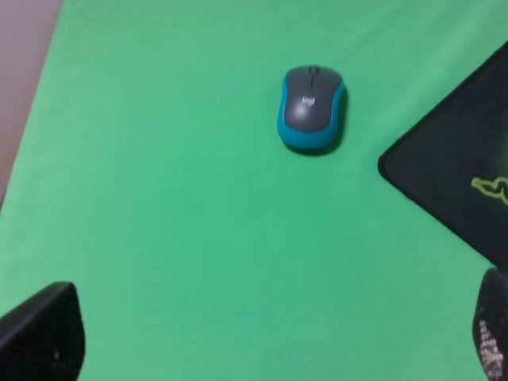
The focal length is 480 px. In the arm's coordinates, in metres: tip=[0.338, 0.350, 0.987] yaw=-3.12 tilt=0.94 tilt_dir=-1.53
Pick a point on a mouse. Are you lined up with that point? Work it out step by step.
Mouse: at (313, 87)
Going straight down, the gripper lands: below the picture
Offset right in the picture ≈ 0.045 m
Offset up in the picture ≈ 0.266 m
Picture right, in the arm's axes = (cos(yaw), sin(yaw)) = (cos(-3.12), sin(-3.12)) = (-1.000, -0.022)
Picture up, in the arm's axes = (-sin(yaw), cos(yaw)) = (0.022, -1.000)
Move = offset right · picture right + offset up · picture up = 0.045 · (-1.000, -0.022) + 0.266 · (0.022, -1.000) = (-0.039, -0.267) m
Goal = tip + move = (0.338, 0.350) + (-0.039, -0.267) = (0.299, 0.083) m
Distance to move = √((-0.039)² + (-0.267)²) = 0.270 m
Lined up (within 0.02 m)? 0.270 ≥ 0.02, so no
